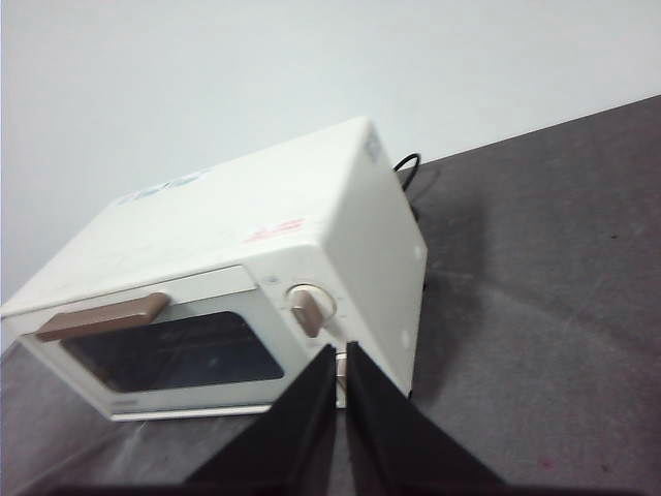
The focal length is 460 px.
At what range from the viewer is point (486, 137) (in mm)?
731

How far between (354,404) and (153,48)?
76.1 centimetres

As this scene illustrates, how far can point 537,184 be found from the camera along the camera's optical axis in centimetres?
60.0

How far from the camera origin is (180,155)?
84.1cm

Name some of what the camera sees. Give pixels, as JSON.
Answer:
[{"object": "black power cable", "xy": [405, 164]}]

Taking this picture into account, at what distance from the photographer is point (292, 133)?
77.9 centimetres

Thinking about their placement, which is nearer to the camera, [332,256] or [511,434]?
[332,256]

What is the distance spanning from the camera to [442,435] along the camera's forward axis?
7.8cm

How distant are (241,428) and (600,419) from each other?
1.074ft

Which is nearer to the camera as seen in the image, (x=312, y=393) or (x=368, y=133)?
(x=312, y=393)

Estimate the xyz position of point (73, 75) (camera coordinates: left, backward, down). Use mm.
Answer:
(433, -764, -279)

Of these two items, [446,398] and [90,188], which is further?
[90,188]

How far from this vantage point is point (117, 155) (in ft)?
2.824

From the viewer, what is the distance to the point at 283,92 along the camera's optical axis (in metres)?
0.735

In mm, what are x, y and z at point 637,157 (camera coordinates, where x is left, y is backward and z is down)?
(-357, -559, -106)

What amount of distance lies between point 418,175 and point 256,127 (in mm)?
281

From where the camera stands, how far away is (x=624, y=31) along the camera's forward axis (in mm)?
602

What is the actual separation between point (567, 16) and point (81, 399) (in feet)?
2.708
